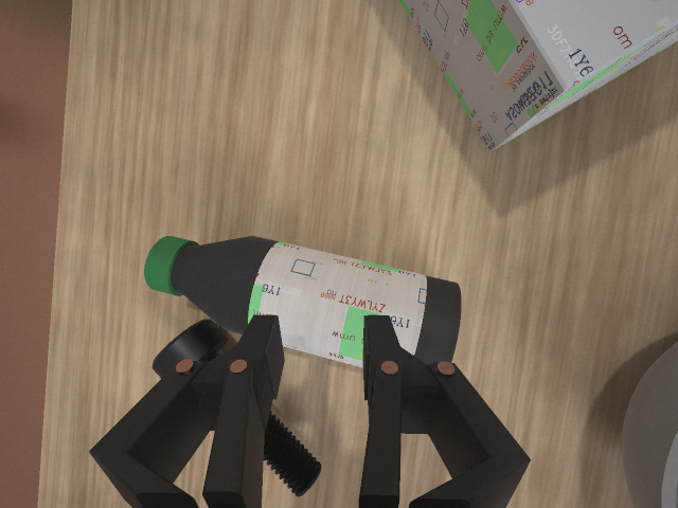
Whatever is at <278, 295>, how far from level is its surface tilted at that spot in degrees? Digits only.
9
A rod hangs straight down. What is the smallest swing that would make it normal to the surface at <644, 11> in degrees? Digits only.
0
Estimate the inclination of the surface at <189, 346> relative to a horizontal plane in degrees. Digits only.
38
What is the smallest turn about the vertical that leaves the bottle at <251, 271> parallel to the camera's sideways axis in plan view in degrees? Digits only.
13
